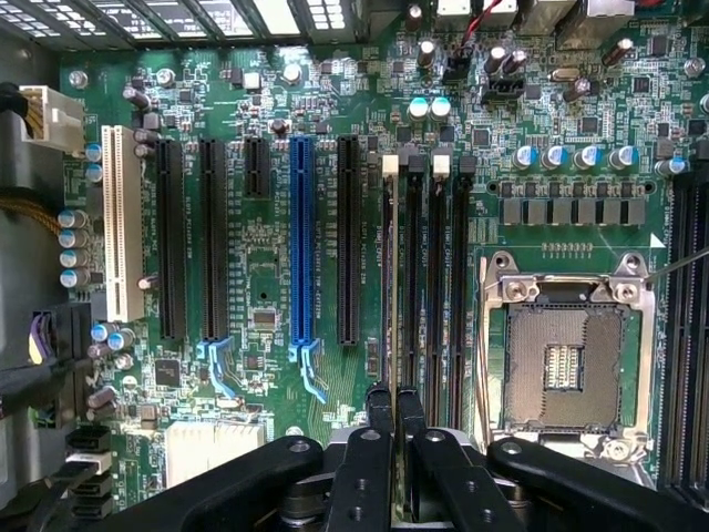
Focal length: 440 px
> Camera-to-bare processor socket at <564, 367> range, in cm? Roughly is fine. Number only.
19
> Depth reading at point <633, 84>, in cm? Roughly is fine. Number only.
18
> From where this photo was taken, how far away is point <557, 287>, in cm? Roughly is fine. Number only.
19
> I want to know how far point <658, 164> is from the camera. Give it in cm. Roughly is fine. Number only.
18
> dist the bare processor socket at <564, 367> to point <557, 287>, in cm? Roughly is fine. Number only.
4
